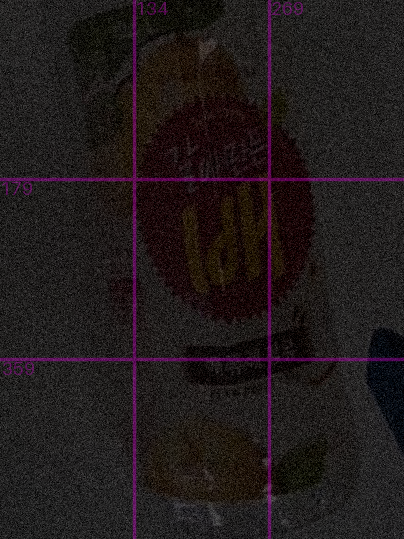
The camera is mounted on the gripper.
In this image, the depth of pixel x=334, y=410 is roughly 20.8 cm.
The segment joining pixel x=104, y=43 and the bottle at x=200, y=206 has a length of 5.1 cm.
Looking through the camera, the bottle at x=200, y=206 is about 18.7 cm away.
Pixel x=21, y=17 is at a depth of 23.4 cm.
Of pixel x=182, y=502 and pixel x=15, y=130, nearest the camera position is pixel x=182, y=502.
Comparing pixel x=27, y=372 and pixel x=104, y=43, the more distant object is pixel x=27, y=372.
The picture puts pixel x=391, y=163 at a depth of 25.1 cm.
